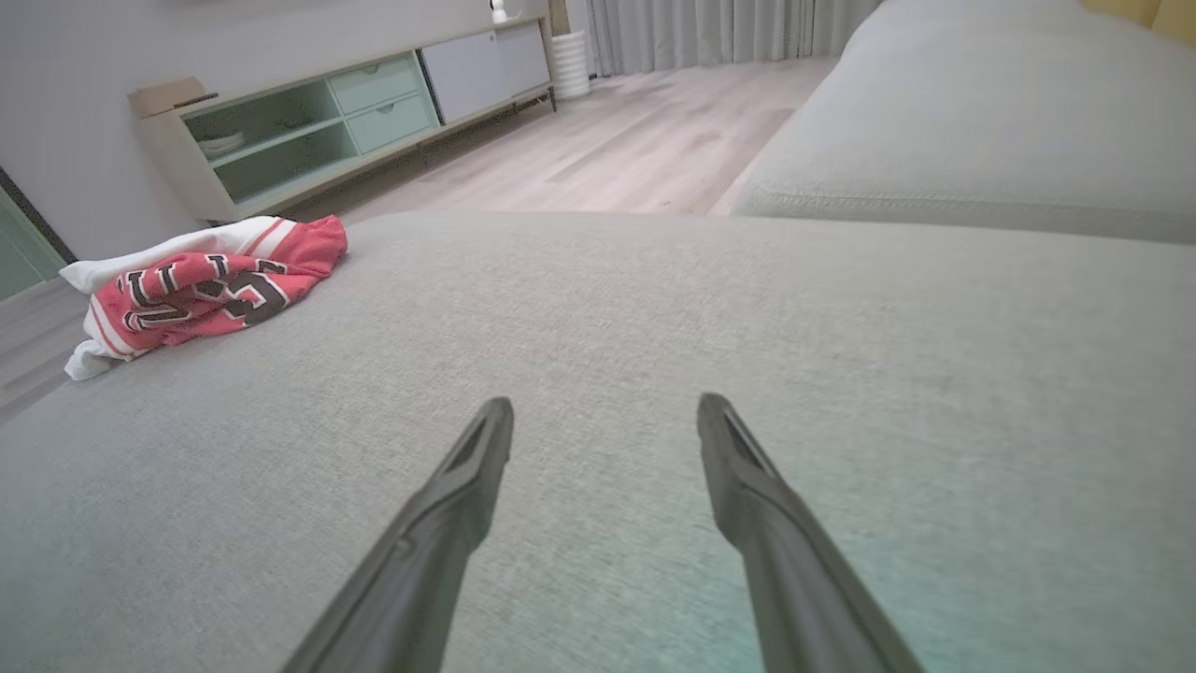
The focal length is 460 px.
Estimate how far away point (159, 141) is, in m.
1.48
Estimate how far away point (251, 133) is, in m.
1.66
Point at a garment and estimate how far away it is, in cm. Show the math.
Position in the image: (230, 277)
Endpoints: (188, 234), (213, 334)
Size in the image = √((213 - 188)² + (334 - 234)²) = 103 px
Physical size ≈ 7.4 cm
Depth = focal length · physical size / size in the image = 460 · 7.4 / 103 = 33.0 cm
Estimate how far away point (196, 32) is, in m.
1.58
